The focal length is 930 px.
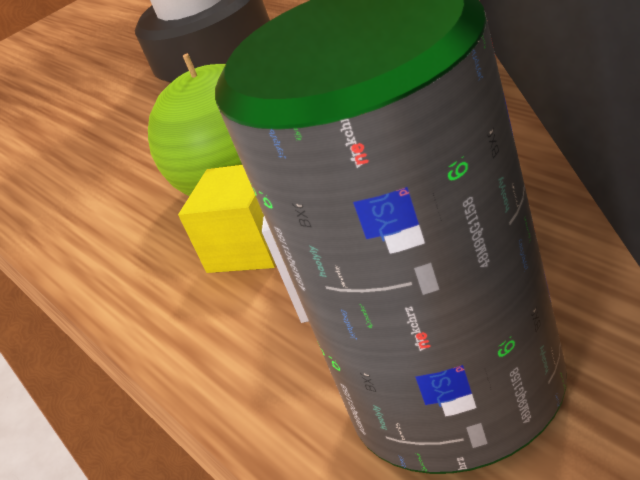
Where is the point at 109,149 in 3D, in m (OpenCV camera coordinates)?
(-0.115, -0.050, 0.509)

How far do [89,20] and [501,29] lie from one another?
401 millimetres

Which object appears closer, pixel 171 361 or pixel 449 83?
pixel 449 83

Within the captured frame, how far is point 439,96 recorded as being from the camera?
19.6 centimetres

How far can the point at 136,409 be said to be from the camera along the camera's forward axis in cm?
93.0

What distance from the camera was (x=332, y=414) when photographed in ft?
0.962

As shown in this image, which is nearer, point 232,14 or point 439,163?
point 439,163

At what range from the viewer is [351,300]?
224 millimetres

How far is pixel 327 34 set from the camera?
21.9cm

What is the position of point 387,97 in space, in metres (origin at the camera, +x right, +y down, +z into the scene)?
(0.014, -0.029, 0.191)

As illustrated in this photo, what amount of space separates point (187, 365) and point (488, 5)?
0.719 ft

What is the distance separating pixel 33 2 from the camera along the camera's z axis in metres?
0.750

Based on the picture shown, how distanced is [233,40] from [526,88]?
0.199 metres

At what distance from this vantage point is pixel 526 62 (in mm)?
382

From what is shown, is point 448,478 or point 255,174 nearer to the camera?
point 255,174

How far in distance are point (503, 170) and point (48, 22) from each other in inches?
23.94

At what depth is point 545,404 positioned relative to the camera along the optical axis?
25.4 cm
